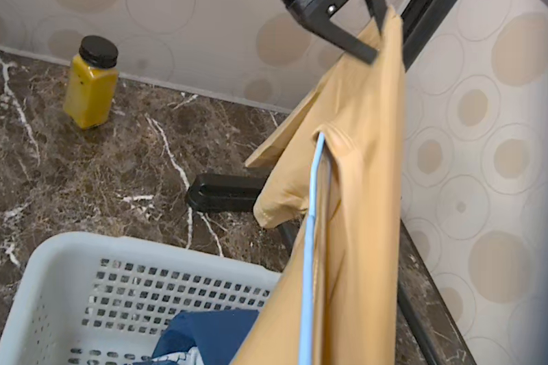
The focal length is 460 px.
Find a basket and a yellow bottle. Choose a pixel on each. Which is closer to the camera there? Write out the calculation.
Basket: pixel (104, 290), depth ~ 41.1 cm
Yellow bottle: pixel (90, 90), depth ~ 56.0 cm
Depths: 41.1 < 56.0
Answer: basket
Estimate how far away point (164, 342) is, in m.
0.404
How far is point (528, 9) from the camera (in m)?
0.701
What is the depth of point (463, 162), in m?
0.780
